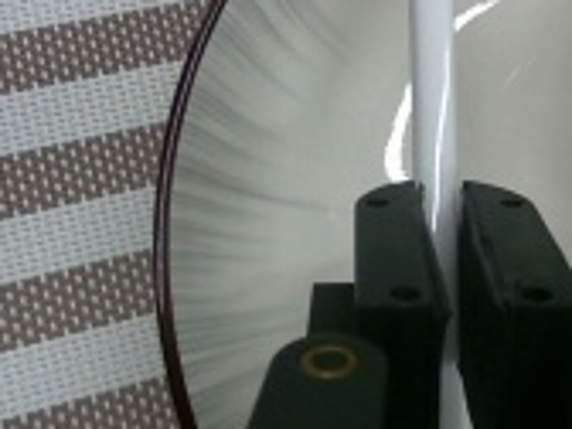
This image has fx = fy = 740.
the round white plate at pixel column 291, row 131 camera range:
13.0 cm.
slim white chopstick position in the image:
column 430, row 45
